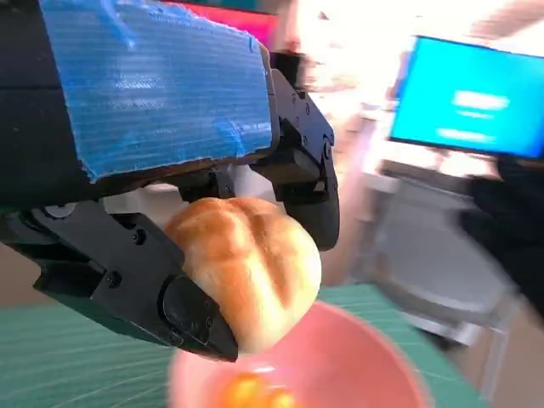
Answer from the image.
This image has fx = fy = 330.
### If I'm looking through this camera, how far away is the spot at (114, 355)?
roughly 35.6 cm

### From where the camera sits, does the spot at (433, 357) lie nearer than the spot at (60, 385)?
no

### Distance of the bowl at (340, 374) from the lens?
roughly 31.8 cm

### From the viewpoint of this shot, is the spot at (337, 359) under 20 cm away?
no

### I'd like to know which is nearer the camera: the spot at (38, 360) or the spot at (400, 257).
the spot at (38, 360)

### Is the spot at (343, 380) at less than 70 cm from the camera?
yes

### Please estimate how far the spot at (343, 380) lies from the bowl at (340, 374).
roughly 0.6 cm

